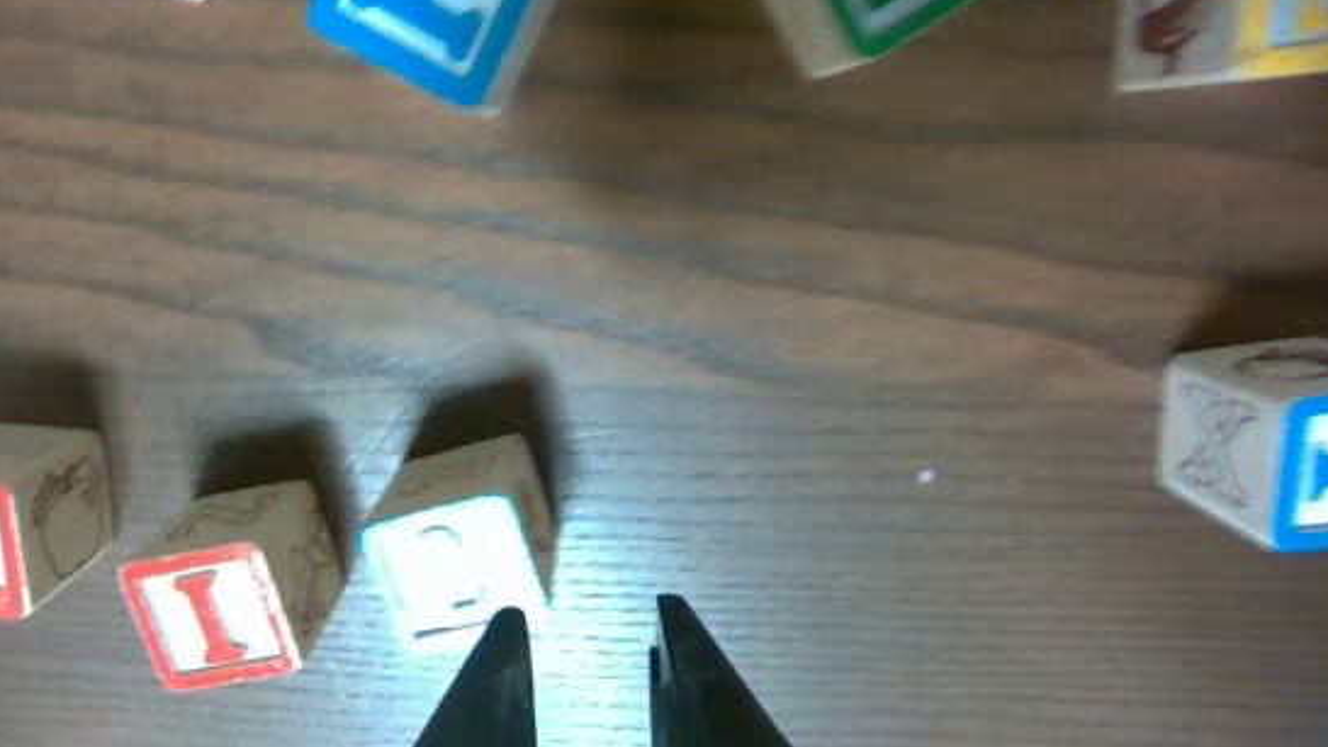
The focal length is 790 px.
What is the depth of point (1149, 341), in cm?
16.2
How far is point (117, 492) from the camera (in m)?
0.180
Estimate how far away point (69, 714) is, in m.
0.198
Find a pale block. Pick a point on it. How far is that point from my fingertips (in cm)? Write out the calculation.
Where the fingertips would meet: pixel (569, 673), depth ≈ 9.5 cm
Pale block: pixel (1256, 448), depth ≈ 14.1 cm
Ahead = object depth - fingertip depth = 14.1 - 9.5 = 4.6 cm
Right of the fingertips ≈ 12.4 cm
Down from the fingertips ≈ -2.3 cm
Straight-line distance = sqrt(ahead^2 + right^2 + down^2) = sqrt(4.6^2 + 12.4^2 + (-2.3)^2) = 13.4 cm
